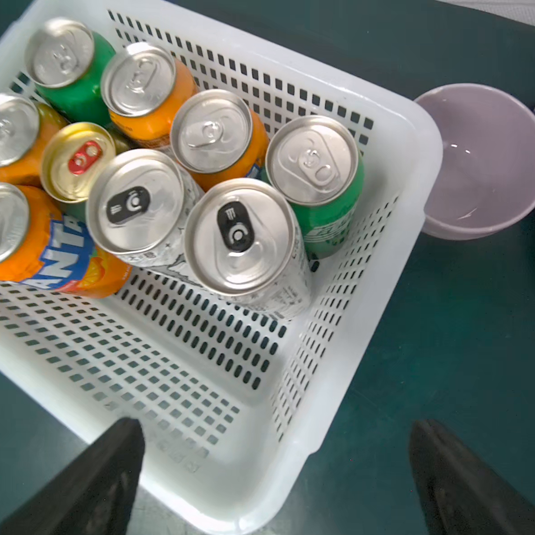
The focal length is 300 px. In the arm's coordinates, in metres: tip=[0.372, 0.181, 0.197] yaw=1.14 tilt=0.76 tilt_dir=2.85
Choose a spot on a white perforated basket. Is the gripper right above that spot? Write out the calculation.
White perforated basket: at (232, 382)
Spot straight below the gripper: (290, 400)
Gap right in the picture ~ -0.057 m
Gap up in the picture ~ 0.004 m
Picture right, in the arm's axes = (cos(yaw), sin(yaw)) = (cos(1.14), sin(1.14)) = (0.418, 0.909)
Picture up, in the arm's axes = (-sin(yaw), cos(yaw)) = (-0.909, 0.418)
Move = gap right * picture right + gap up * picture up = -0.057 * (0.418, 0.909) + 0.004 * (-0.909, 0.418) = (-0.027, -0.050) m
New position = tip + move = (0.372, 0.181) + (-0.027, -0.050) = (0.345, 0.131) m
Length of the move = sqrt((-0.027)**2 + (-0.050)**2) = 0.057 m
Lined up (within 0.02 m)? 0.057 >= 0.02, so no
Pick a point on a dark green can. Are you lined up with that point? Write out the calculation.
Dark green can: at (67, 57)
Spot straight below the gripper: (290, 400)
Gap right in the picture ~ -0.161 m
Gap up in the picture ~ 0.220 m
Picture right, in the arm's axes = (cos(yaw), sin(yaw)) = (cos(1.14), sin(1.14)) = (0.418, 0.909)
Picture up, in the arm's axes = (-sin(yaw), cos(yaw)) = (-0.909, 0.418)
Move = gap right * picture right + gap up * picture up = -0.161 * (0.418, 0.909) + 0.220 * (-0.909, 0.418) = (-0.267, -0.054) m
New position = tip + move = (0.372, 0.181) + (-0.267, -0.054) = (0.105, 0.127) m
Length of the move = sqrt((-0.267)**2 + (-0.054)**2) = 0.272 m
Lined up (within 0.02 m)? 0.272 >= 0.02, so no
